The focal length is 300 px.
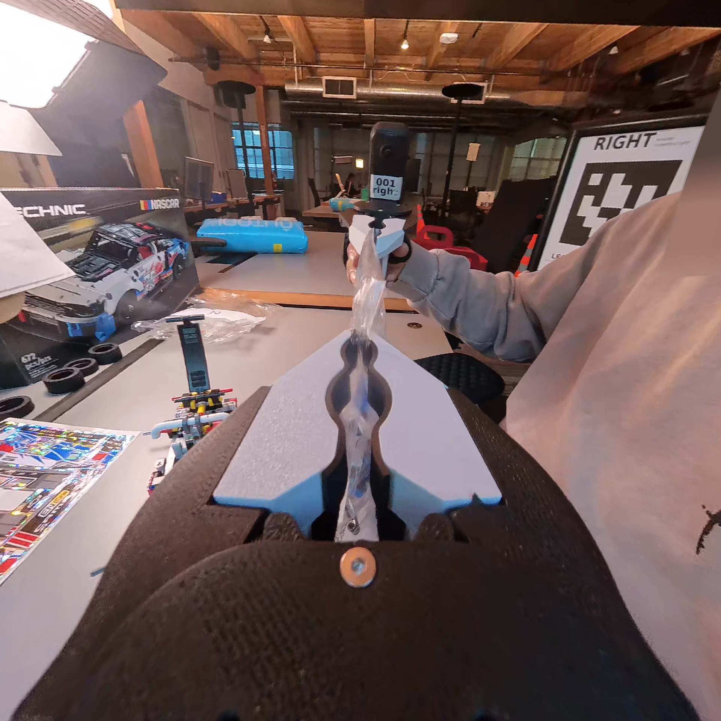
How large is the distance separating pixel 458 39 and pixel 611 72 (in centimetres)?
255.5

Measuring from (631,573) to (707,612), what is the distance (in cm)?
3.8

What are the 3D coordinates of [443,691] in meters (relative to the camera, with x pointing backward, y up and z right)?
(-0.038, -0.042, 0.011)

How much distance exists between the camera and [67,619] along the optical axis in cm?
22.1

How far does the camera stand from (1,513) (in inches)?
11.22

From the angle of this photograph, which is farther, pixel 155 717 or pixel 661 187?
pixel 661 187

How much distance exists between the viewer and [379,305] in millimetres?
149

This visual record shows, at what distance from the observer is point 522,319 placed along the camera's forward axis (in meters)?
0.464

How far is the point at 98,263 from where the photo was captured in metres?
0.522

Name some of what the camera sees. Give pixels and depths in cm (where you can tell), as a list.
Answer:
- grey table [273, 351]: 58.7 cm
- partly built Lego chassis [195, 413]
- foil sticker sheet [47, 476]: 32.2 cm

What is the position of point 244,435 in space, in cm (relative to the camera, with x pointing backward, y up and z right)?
(-7.9, -2.0, -3.1)

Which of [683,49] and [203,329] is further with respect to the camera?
[683,49]

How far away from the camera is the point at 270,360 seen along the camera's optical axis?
557mm

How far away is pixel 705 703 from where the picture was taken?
184mm

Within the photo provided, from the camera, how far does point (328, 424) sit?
0.270ft

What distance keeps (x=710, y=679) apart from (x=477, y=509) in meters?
0.276

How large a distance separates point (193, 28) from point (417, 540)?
736.7cm

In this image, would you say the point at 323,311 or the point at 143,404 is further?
the point at 323,311
